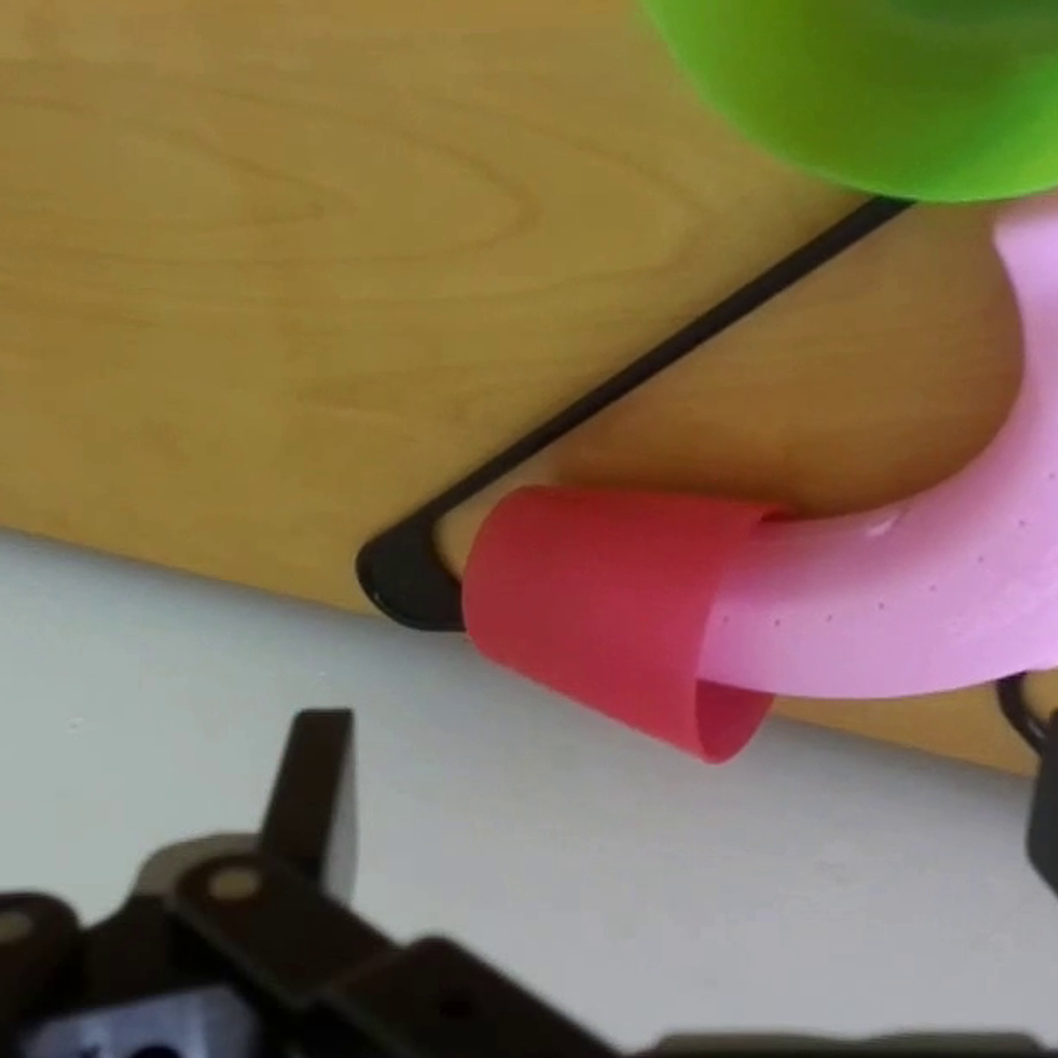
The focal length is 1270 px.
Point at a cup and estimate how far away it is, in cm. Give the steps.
Position in the image: (606, 594)
Opposite edges: (614, 718), (623, 490)
Size in the image = √((623 − 614)² + (718 − 490)²) = 228 px
Physical size ≈ 6.6 cm
Distance = focal length × physical size ÷ size in the image = 1270 × 6.6 ÷ 228 = 36.8 cm
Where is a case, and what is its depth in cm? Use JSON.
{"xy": [993, 553], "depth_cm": 31.6}
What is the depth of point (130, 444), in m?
0.495
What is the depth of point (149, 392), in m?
0.469
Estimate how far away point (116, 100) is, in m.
0.386
